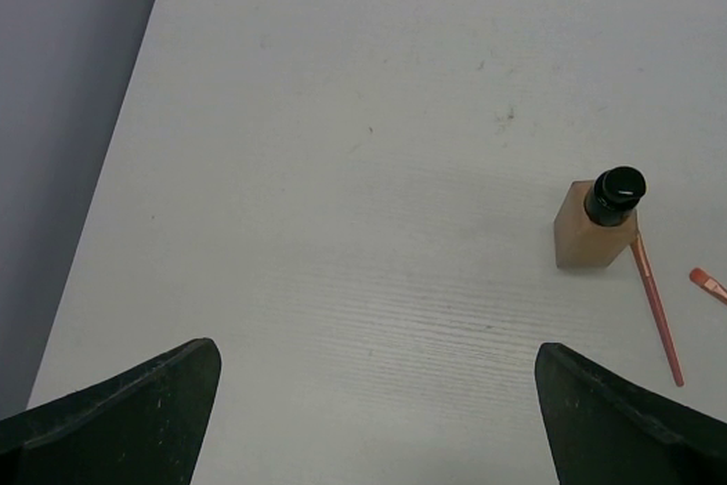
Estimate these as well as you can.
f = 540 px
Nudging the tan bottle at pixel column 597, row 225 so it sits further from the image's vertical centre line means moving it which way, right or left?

right

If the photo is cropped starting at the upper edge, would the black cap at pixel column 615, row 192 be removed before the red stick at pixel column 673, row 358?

yes

